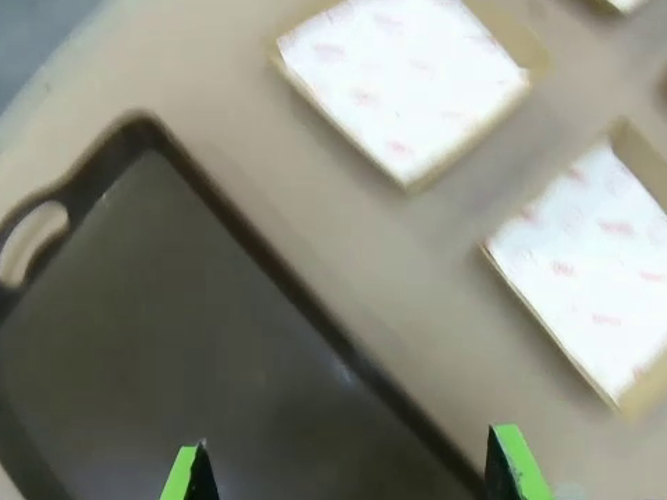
Input: what is distance between pixel (301, 244) and pixel (244, 78)
(in centimetres) Leave out the unit.
Output: 12.8
Input: Any idea how far pixel (389, 366) is from pixel (56, 138) in centimetres? Leave out the unit.
Output: 31.7
Input: What's the depth to pixel (637, 95) in centimetres? Leave out the unit.
Output: 30.3
Input: How far into the scene is pixel (244, 78), counting from the camera in centimetres? Leave out the unit.
Output: 34.4
